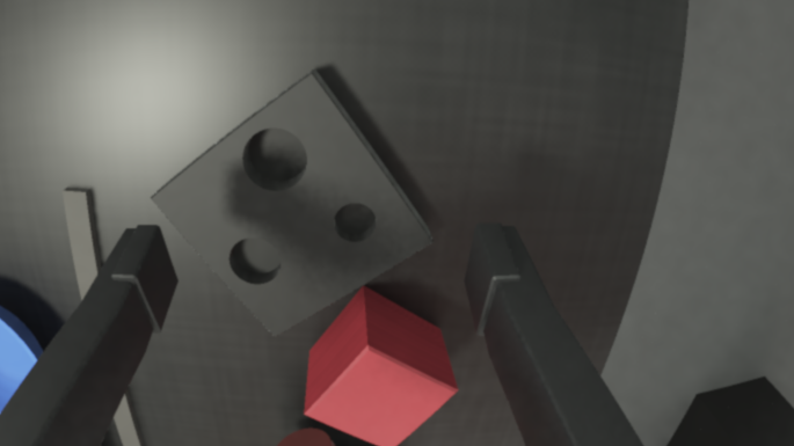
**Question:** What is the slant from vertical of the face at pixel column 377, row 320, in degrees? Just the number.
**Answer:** 0

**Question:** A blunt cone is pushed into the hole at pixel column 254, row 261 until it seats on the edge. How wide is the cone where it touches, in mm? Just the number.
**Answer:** 19

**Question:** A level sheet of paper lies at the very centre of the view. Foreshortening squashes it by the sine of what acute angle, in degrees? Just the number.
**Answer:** 66

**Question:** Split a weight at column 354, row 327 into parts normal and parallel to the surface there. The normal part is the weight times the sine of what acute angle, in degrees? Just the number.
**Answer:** 0

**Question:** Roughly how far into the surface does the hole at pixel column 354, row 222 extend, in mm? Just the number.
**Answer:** 7

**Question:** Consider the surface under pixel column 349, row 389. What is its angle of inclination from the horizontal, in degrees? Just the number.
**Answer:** 0

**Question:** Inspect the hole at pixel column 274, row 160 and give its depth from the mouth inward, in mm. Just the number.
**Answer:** 11

